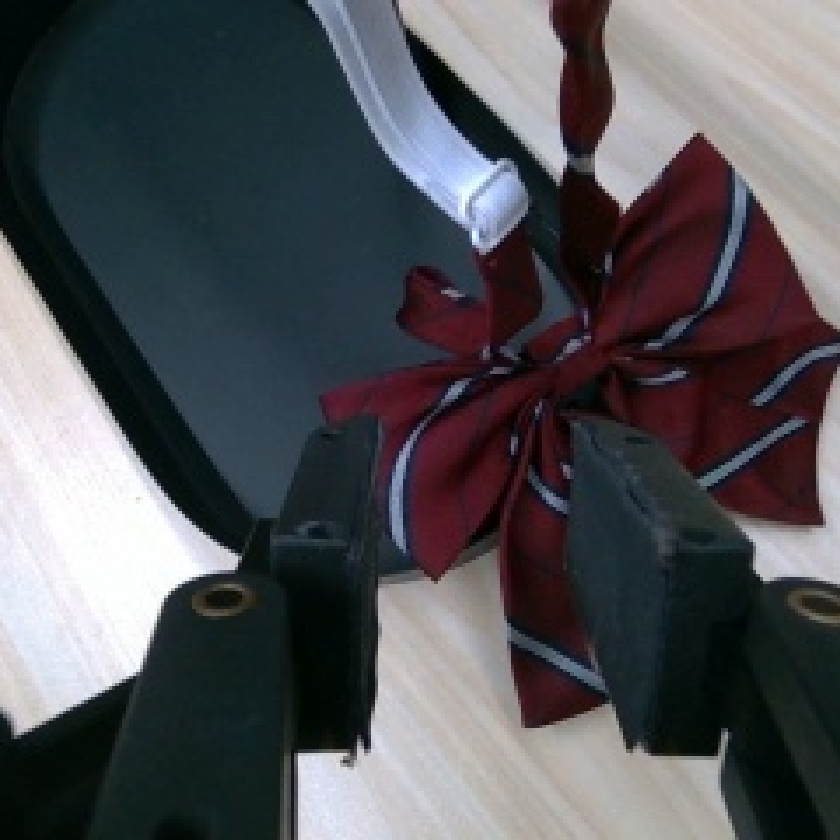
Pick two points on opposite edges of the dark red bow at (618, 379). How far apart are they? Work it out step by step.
True span ≈ 12.6 cm
Edge pixels: (406, 555), (781, 245)
Apparent span = √((781 − 406)² + (555 − 245)²) = 487 px
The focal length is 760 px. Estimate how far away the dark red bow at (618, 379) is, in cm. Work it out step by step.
Depth = focal length × true span ÷ apparent span = 760 × 12.6 ÷ 487 = 19.7 cm
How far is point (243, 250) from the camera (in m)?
0.279
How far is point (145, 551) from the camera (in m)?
0.257
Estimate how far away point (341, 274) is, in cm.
27.0
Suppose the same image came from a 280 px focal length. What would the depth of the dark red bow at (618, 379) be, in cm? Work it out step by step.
Depth = focal length × true span ÷ apparent span = 280 × 12.6 ÷ 487 = 7.2 cm
